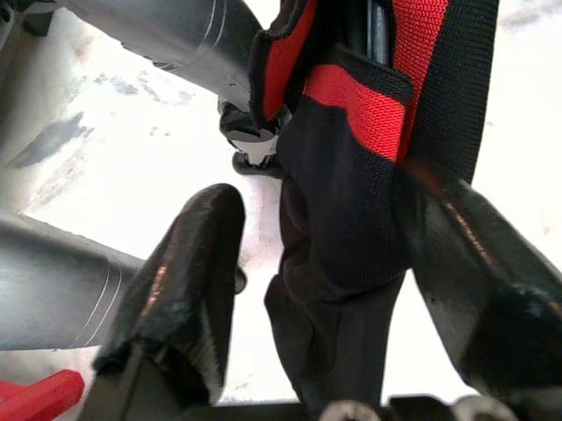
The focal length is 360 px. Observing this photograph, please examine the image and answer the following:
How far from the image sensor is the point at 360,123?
3.60 inches

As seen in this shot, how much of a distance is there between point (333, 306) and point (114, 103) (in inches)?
35.27

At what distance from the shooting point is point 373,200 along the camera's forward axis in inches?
3.72

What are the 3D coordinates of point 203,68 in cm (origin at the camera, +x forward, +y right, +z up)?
(33.1, -7.2, 12.9)

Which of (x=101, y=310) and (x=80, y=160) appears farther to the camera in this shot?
(x=80, y=160)

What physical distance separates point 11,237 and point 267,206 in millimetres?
579

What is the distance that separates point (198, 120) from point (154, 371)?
0.833 m

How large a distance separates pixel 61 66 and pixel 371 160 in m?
1.058

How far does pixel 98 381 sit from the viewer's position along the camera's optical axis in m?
0.060

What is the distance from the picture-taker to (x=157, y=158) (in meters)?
0.839

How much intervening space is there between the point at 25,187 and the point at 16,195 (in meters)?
0.028

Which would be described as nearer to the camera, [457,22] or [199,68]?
[457,22]

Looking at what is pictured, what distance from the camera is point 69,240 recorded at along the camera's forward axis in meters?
0.275

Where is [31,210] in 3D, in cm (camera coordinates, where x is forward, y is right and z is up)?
(84.9, -60.1, -0.9)

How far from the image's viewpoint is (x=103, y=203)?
2.746 feet

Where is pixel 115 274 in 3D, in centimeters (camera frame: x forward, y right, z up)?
(29.5, -13.8, -5.7)

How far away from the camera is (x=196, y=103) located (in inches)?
33.48

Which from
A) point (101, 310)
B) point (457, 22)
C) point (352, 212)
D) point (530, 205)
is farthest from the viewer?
point (530, 205)

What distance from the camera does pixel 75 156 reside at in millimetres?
863

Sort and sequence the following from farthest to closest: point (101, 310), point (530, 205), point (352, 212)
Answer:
point (530, 205), point (101, 310), point (352, 212)

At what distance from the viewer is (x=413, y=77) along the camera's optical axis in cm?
8.6

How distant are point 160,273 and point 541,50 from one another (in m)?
1.042

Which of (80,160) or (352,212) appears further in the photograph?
(80,160)
